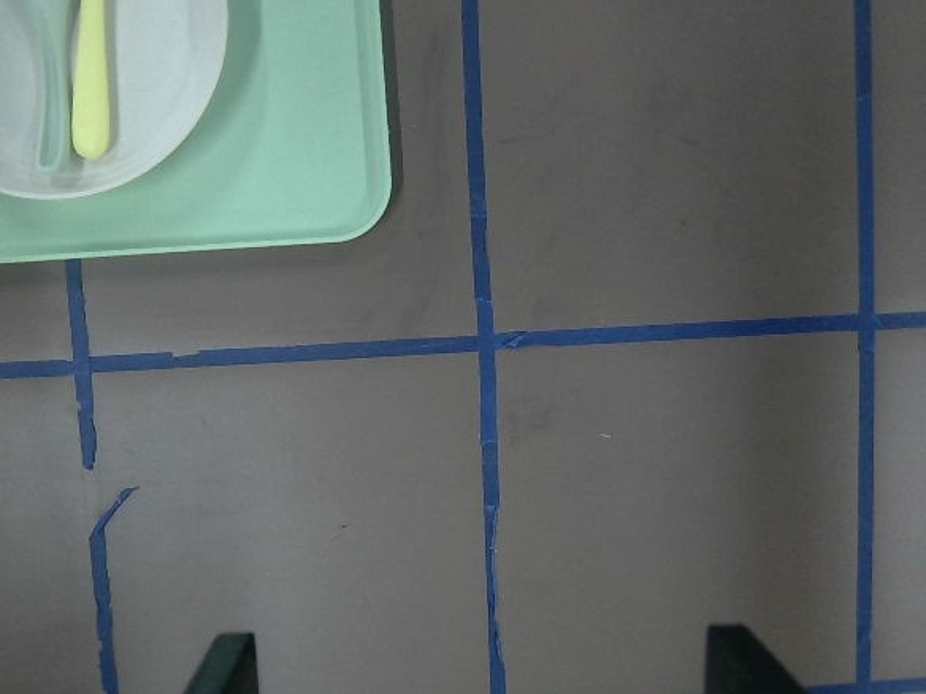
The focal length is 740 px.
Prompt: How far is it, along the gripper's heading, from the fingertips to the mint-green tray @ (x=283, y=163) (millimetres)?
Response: 290 mm.

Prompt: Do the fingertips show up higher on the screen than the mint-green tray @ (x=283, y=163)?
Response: No.

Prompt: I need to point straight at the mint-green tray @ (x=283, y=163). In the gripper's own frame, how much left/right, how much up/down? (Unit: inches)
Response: Left: 3.8 in / up: 6.2 in.

